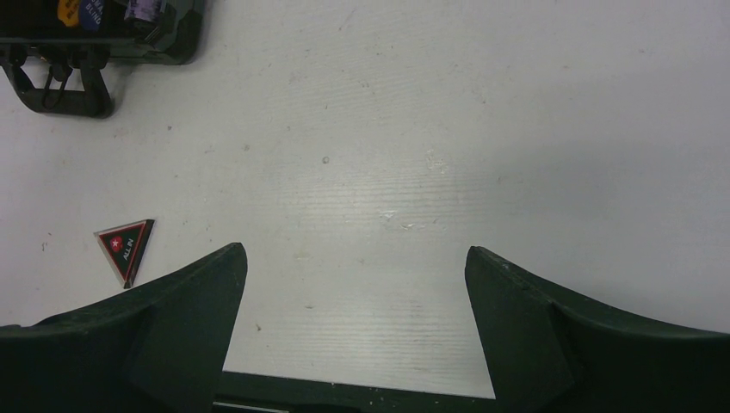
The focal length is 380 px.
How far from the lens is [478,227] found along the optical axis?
26.7 cm

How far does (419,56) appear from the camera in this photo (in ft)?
0.964

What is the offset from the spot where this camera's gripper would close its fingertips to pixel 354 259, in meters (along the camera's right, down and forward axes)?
(-0.003, 0.024, 0.143)

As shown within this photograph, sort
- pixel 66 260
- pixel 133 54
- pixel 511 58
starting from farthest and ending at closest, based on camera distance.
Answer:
pixel 66 260 → pixel 133 54 → pixel 511 58

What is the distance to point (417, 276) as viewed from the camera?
0.908ft

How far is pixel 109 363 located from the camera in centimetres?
6.8

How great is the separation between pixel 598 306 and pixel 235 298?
11.3cm

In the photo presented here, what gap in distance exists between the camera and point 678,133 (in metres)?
0.236

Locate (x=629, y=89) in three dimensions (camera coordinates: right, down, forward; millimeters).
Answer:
(179, -78, 247)

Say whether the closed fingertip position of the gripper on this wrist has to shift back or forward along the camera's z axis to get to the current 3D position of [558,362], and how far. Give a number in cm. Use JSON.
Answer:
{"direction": "back", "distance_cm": 7.0}

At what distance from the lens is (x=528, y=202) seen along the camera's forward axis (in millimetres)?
259

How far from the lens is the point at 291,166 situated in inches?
12.53

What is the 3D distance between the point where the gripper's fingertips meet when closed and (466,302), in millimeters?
147

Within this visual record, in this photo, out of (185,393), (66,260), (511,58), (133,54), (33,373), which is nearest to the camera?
(33,373)

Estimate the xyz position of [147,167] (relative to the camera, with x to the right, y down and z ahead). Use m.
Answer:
(-0.212, -0.038, 0.367)

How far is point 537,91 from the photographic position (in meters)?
0.265

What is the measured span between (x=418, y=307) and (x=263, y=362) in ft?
0.455

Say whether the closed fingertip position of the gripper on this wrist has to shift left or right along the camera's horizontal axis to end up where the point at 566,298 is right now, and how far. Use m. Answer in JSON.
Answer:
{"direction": "right", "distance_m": 0.053}

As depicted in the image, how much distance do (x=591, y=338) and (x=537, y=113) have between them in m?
0.230

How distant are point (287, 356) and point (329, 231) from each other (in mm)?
108

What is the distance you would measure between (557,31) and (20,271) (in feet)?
1.875

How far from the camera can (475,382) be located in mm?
258

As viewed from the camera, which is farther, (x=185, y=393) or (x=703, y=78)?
(x=703, y=78)

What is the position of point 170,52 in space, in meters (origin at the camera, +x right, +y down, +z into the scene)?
(-0.175, -0.139, 0.337)

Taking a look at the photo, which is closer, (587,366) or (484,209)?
(587,366)

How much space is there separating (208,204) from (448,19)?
10.12 inches

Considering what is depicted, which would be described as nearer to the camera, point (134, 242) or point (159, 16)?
point (159, 16)
